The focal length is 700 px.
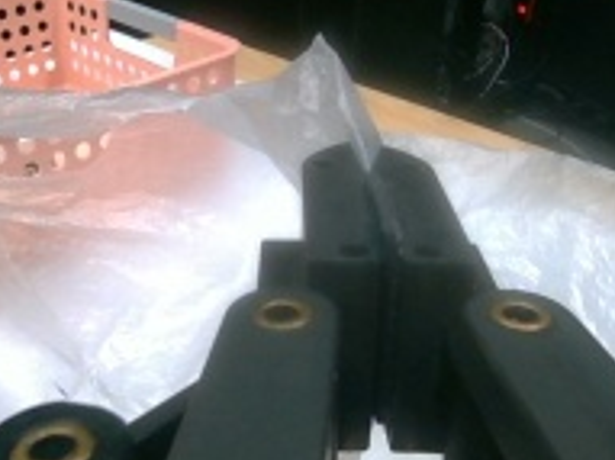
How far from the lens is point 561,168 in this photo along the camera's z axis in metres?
0.46

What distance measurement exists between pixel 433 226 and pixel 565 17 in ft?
6.47

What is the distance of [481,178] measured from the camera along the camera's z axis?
0.44 meters

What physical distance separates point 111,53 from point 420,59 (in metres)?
1.50

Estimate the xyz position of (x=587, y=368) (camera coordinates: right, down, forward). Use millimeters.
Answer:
(26, 13, 65)

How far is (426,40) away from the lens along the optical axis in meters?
1.86

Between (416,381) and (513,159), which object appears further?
(513,159)

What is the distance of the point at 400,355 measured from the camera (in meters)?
0.08

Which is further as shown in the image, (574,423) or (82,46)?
(82,46)

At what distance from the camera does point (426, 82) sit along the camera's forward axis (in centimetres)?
194.4

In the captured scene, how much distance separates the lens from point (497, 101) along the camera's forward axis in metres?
2.00

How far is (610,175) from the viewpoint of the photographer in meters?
0.46

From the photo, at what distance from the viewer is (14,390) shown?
295 millimetres

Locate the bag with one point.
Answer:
[333, 114]

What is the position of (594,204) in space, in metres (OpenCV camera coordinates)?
(0.169, -0.016, 0.413)

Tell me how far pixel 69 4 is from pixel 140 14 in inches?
3.57

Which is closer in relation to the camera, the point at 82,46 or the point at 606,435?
the point at 606,435
